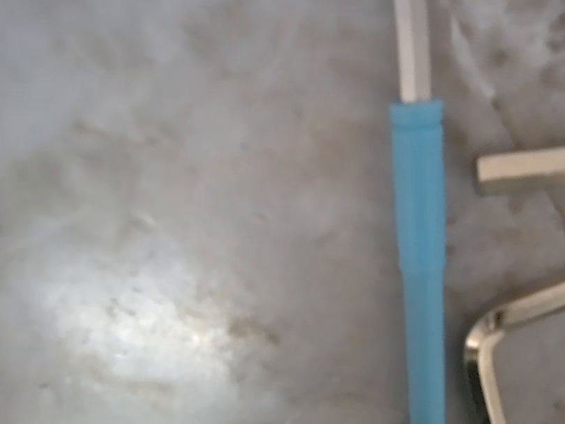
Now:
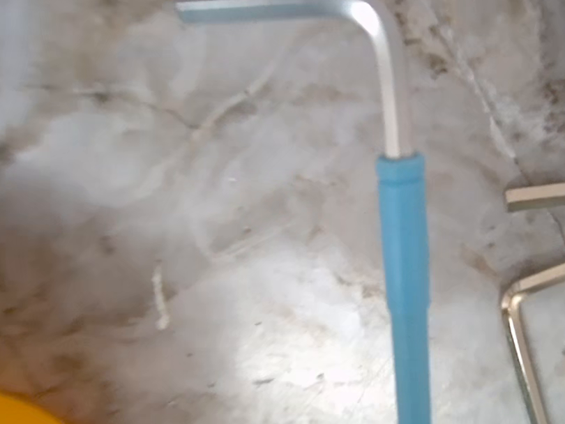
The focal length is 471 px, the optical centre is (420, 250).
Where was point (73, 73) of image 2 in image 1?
out of view
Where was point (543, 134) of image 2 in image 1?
[546, 54]
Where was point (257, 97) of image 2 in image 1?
out of view
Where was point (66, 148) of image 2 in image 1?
out of view
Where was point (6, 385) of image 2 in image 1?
out of view
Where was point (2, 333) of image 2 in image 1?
out of view
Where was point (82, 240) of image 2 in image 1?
out of view
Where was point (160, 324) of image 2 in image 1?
out of view
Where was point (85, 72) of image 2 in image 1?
out of view
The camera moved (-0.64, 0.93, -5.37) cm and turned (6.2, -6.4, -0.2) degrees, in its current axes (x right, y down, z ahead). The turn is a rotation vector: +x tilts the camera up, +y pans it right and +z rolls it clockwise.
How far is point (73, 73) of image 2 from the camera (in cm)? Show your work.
Same point in image 1: out of view, so can't triangulate
Estimated depth ~ 11.5 cm
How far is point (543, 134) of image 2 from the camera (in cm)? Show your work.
Same point in image 1: (546, 54)
Lens distortion: small, but non-square pixels can throw off triangulation
Estimated depth ~ 11.9 cm
